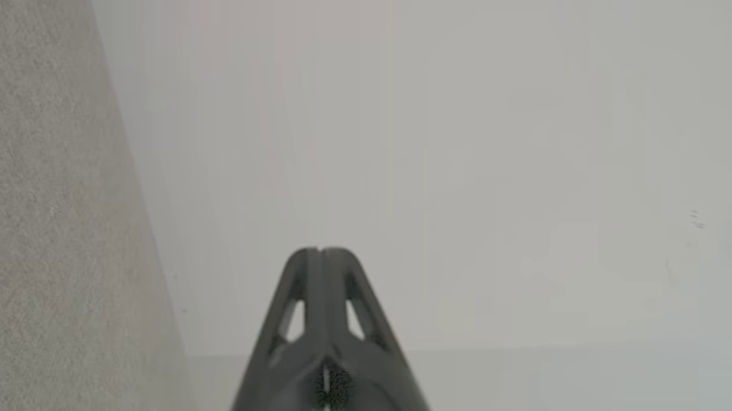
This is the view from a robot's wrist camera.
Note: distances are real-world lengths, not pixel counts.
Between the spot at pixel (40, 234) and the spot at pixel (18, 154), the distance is 0.042 metres.
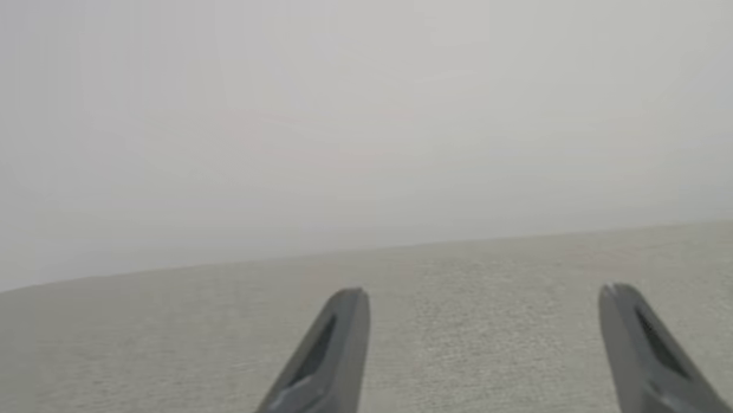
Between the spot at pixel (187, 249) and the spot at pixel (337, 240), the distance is 0.145 metres.
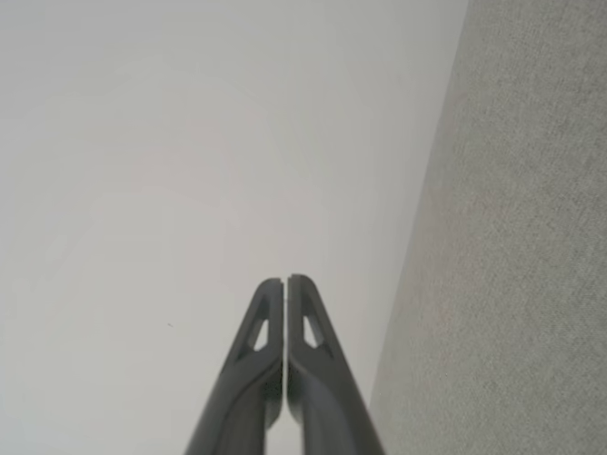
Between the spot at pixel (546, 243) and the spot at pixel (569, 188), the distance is 0.031 metres.
